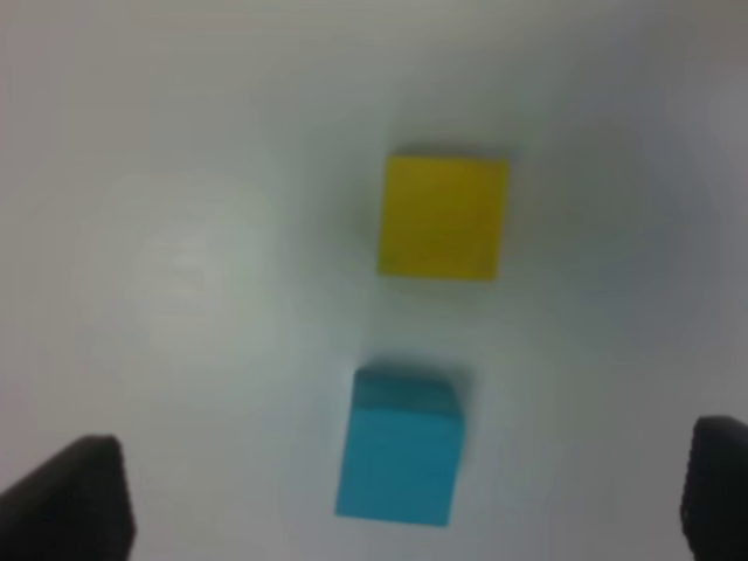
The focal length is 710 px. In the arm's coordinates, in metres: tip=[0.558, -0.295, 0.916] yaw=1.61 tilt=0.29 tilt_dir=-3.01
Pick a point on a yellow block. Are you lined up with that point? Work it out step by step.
Yellow block: at (442, 209)
Spot straight below the gripper: (381, 318)
Gap right in the picture ≈ 0.019 m
Gap up in the picture ≈ 0.041 m
Picture right, in the arm's axes = (cos(yaw), sin(yaw)) = (cos(1.61), sin(1.61)) = (-0.039, 0.999)
Picture up, in the arm's axes = (-sin(yaw), cos(yaw)) = (-0.999, -0.039)
Move = gap right × picture right + gap up × picture up = 0.019 × (-0.039, 0.999) + 0.041 × (-0.999, -0.039) = (-0.042, 0.017) m
Goal = tip + move = (0.558, -0.295) + (-0.042, 0.017) = (0.516, -0.278) m
Distance to move = √((-0.042)² + 0.017²) = 0.045 m
Lined up (within 0.02 m)? 0.045 ≥ 0.02, so no
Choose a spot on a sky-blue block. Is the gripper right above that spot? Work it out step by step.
Sky-blue block: at (406, 426)
Spot straight below the gripper: (381, 318)
Gap right in the picture ≈ 0.008 m
Gap up in the picture ≈ -0.032 m
Picture right, in the arm's axes = (cos(yaw), sin(yaw)) = (cos(1.61), sin(1.61)) = (-0.039, 0.999)
Picture up, in the arm's axes = (-sin(yaw), cos(yaw)) = (-0.999, -0.039)
Move = gap right × picture right + gap up × picture up = 0.008 × (-0.039, 0.999) + (-0.032) × (-0.999, -0.039) = (0.032, 0.009) m
Goal = tip + move = (0.558, -0.295) + (0.032, 0.009) = (0.590, -0.286) m
Distance to move = √(0.032² + 0.009²) = 0.033 m
Lined up (within 0.02 m)? 0.033 ≥ 0.02, so no
